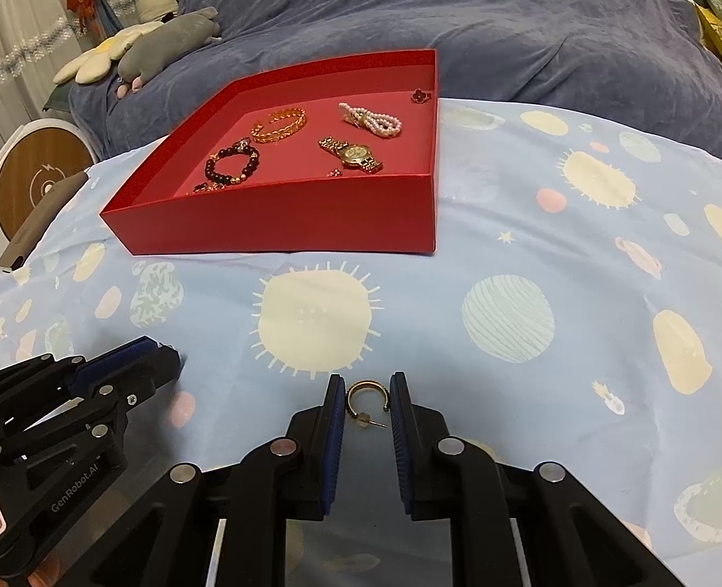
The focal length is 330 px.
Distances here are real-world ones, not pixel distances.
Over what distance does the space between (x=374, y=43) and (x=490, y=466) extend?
2.564 ft

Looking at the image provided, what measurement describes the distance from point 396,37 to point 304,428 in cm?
76.7

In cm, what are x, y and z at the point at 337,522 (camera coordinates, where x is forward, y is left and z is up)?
(10.7, 0.9, -8.8)

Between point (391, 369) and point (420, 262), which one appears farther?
point (420, 262)

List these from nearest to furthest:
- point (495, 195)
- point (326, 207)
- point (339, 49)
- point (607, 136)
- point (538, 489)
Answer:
1. point (538, 489)
2. point (326, 207)
3. point (495, 195)
4. point (607, 136)
5. point (339, 49)

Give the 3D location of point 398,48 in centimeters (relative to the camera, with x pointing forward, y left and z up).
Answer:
(57.3, -7.8, 52.6)

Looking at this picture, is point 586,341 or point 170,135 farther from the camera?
point 170,135

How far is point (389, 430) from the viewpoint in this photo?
127mm

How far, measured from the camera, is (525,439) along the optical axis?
0.372ft

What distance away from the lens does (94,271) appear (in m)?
0.231

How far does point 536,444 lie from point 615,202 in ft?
0.580

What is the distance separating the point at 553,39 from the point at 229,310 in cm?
82.8

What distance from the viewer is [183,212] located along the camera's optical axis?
17.6 centimetres

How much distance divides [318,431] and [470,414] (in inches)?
2.69

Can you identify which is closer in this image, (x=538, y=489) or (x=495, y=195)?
(x=538, y=489)

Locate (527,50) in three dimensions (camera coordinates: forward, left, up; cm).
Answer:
(50.0, -34.8, 51.4)

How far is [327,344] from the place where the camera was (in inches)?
6.07

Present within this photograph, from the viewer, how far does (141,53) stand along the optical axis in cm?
73.1

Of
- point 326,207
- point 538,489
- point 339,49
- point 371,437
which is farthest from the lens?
point 339,49

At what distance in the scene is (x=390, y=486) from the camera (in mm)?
113

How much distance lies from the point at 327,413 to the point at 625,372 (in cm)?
13.4

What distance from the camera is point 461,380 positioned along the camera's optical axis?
5.27 inches

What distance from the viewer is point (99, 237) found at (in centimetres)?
26.0
